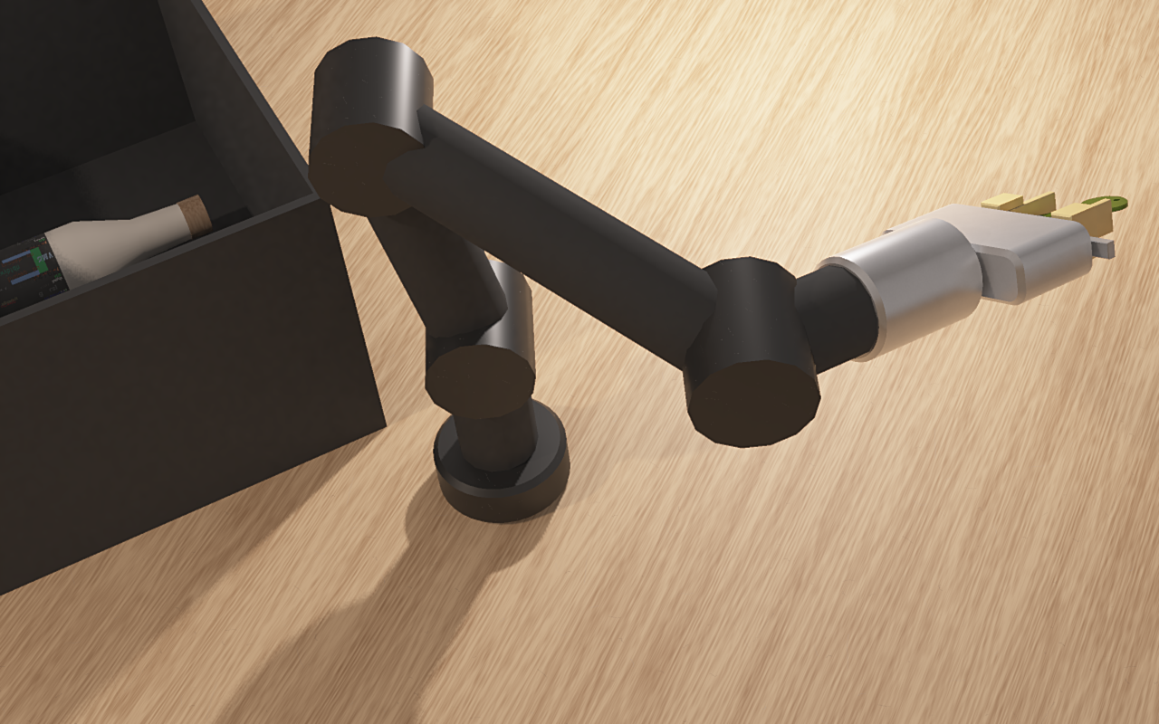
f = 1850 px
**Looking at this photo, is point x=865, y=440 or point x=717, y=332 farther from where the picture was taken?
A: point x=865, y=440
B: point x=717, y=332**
A

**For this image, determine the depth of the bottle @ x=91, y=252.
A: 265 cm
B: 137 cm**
B

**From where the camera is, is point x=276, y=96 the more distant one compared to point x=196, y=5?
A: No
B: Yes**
B

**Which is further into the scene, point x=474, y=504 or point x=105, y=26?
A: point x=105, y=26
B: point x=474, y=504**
A

